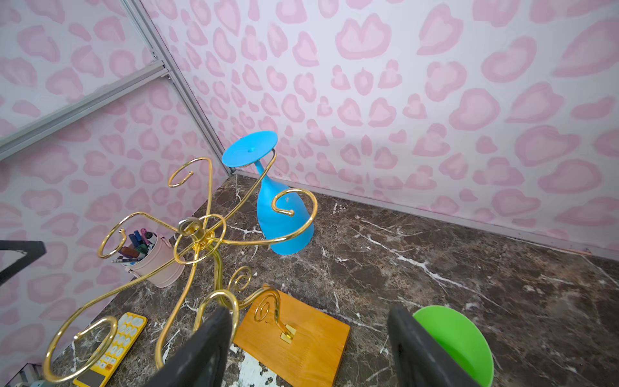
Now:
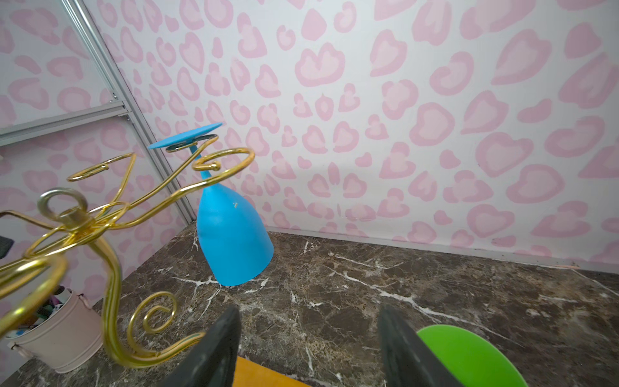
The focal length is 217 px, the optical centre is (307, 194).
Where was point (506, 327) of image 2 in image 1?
[501, 297]
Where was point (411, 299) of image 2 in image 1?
[424, 265]
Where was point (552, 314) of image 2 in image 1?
[546, 292]
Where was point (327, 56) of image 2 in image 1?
[372, 28]
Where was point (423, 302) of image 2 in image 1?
[433, 269]
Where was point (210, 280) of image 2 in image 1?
[255, 229]
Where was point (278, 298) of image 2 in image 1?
[311, 251]
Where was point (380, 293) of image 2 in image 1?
[398, 257]
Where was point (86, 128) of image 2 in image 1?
[137, 91]
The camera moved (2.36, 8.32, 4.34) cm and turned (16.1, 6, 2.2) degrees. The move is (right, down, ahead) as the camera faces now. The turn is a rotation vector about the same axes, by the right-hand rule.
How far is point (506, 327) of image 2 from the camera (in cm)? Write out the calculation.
In image 1: (501, 297)
Lens distortion: small, but non-square pixels can throw off triangulation
Estimated depth: about 32.1 cm
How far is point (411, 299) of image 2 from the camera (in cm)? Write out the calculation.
In image 1: (424, 265)
Lens distortion: small, but non-square pixels can throw off triangulation
Estimated depth: about 38.6 cm
